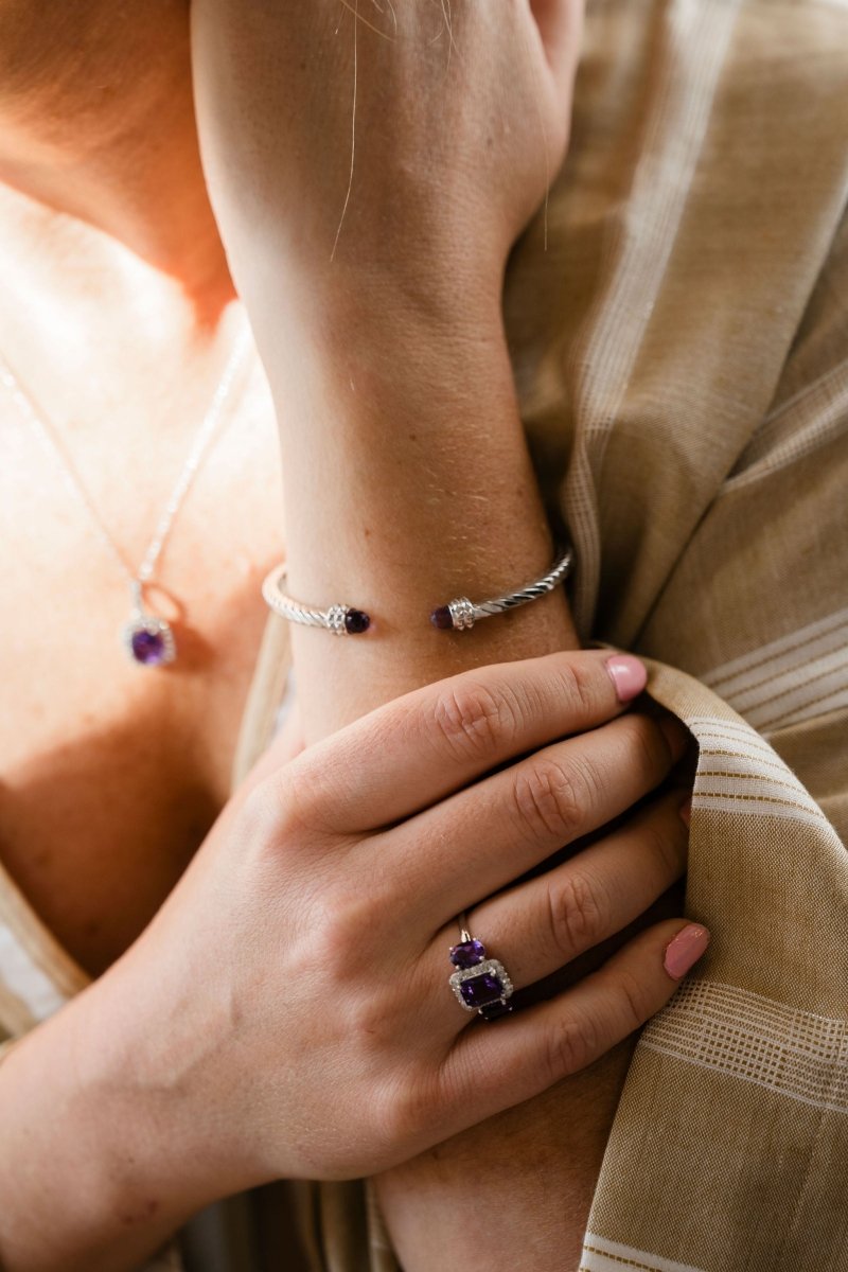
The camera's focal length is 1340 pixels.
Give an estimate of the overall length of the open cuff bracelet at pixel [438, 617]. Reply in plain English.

The longest measurement of the open cuff bracelet at pixel [438, 617] is around 2.4 inches.

